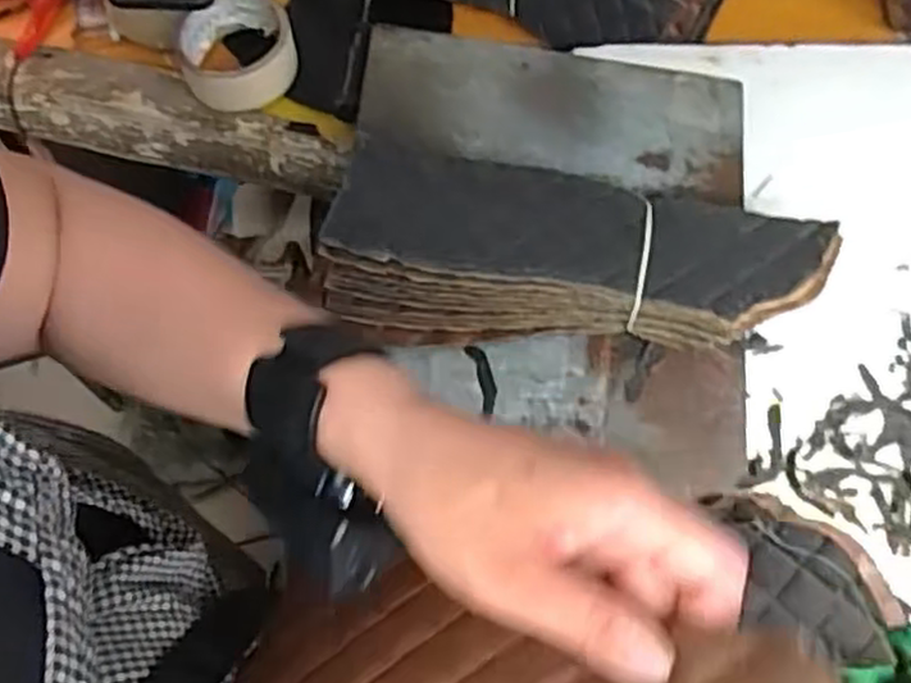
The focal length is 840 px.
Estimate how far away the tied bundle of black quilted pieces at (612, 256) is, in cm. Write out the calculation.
Edges: (325, 220), (811, 301)
Real span ≈ 28.7 cm
Span in pixels = sqrt((811 - 325)^2 + (301 - 220)^2) = 493 px
Depth = focal length * real span / span in pixels = 840 * 28.7 / 493 = 48.9 cm
